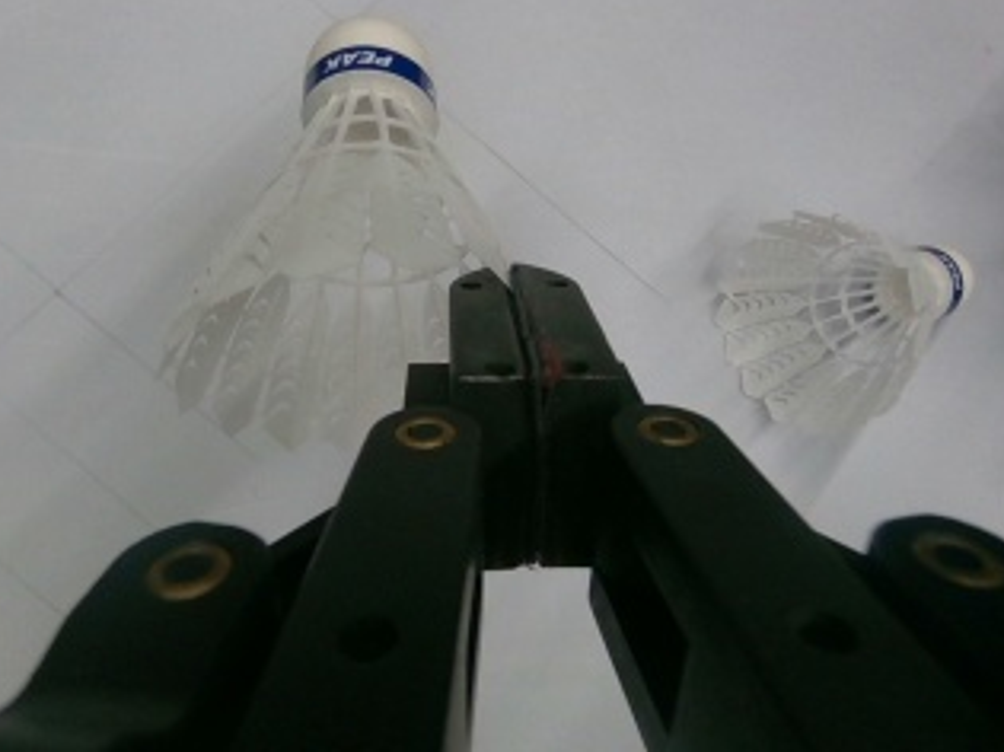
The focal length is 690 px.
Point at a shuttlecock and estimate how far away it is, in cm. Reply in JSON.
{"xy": [836, 304], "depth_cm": 23.2}
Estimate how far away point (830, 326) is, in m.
0.231
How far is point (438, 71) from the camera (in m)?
0.225
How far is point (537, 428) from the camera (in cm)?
8.9
